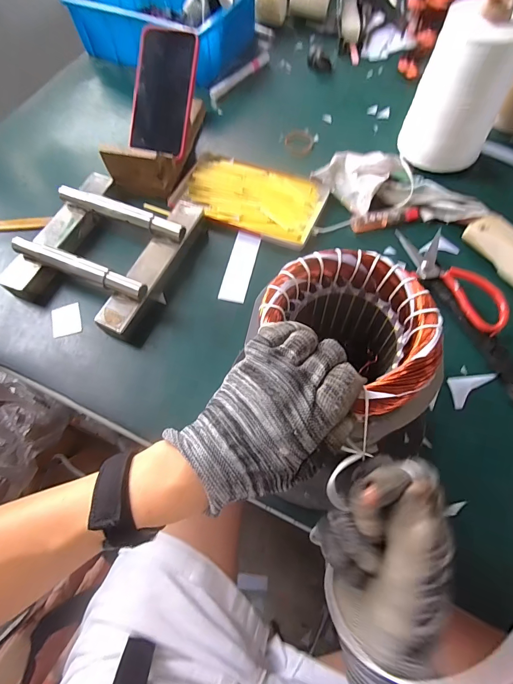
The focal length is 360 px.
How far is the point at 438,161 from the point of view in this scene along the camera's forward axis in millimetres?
487

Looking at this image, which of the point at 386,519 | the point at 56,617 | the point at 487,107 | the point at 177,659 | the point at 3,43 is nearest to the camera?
the point at 386,519

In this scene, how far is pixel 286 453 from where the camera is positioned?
0.212 metres

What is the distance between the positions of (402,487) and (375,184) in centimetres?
39.8

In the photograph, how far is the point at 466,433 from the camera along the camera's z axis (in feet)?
1.171

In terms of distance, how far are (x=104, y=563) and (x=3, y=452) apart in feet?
0.952

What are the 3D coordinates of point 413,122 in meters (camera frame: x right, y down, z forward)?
(0.214, -0.301, 0.488)

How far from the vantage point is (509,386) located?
0.368 m

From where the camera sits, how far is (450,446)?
35.3 cm

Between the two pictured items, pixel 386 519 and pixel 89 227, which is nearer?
pixel 386 519

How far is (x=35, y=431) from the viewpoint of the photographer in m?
0.648

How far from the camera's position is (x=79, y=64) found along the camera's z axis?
65.3 centimetres

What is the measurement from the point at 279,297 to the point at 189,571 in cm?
38.5

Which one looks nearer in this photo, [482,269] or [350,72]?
[482,269]

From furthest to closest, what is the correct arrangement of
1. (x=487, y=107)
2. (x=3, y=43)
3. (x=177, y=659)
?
(x=3, y=43) → (x=487, y=107) → (x=177, y=659)

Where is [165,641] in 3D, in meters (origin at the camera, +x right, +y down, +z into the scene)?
(-0.101, 0.334, 0.398)

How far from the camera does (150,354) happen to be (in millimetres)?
404

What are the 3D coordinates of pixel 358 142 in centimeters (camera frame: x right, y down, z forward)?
(15.5, -30.3, 54.3)

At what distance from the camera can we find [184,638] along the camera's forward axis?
39.9 cm

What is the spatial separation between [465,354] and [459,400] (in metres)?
0.051

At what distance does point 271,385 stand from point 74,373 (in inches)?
10.91

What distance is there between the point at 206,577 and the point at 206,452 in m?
0.329

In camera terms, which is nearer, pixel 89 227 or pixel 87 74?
pixel 89 227
